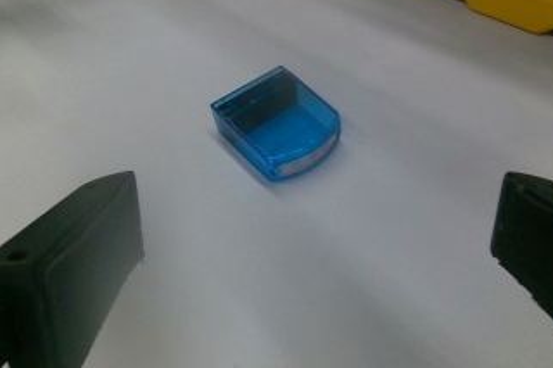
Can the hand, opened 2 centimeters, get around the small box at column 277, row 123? No
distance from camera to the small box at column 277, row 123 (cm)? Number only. 19.7
